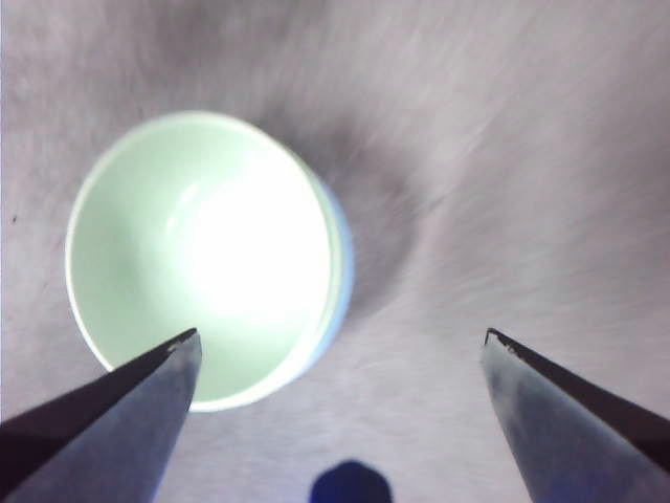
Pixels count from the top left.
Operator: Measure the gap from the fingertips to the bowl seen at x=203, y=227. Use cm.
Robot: 18.0
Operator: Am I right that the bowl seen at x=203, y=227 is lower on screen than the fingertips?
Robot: no
